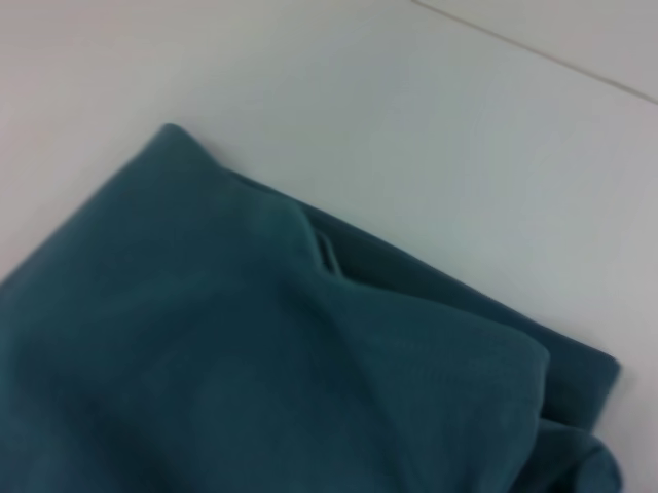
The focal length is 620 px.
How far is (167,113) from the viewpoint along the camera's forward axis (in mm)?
354

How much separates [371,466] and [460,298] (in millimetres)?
84

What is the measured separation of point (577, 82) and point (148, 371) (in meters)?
0.262

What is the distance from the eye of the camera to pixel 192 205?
316mm

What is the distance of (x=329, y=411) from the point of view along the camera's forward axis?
25.9 cm

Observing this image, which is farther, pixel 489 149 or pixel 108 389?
pixel 489 149

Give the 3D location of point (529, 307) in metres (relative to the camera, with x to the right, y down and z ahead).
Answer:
(0.086, 0.026, 0.278)

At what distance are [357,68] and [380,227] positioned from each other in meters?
0.107

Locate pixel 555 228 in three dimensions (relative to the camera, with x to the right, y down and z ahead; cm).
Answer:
(10.4, -1.0, 29.5)

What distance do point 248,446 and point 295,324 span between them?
0.182ft

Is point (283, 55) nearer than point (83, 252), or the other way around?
point (83, 252)

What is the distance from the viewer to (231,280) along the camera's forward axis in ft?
0.955

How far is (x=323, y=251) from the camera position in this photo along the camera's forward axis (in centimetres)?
30.1

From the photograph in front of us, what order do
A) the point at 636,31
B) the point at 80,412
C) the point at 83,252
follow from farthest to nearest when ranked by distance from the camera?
the point at 636,31, the point at 83,252, the point at 80,412

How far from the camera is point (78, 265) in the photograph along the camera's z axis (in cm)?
30.5

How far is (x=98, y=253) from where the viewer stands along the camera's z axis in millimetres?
308

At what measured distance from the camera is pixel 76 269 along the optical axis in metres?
0.304

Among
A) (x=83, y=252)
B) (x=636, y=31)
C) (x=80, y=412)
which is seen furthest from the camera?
(x=636, y=31)

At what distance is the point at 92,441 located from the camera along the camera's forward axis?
262 mm

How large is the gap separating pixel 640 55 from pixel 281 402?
0.264 m

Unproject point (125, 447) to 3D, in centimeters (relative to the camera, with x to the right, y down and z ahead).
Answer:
(-8.7, 8.2, 26.0)

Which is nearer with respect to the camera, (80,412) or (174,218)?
(80,412)

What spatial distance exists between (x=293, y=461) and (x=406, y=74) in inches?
8.53
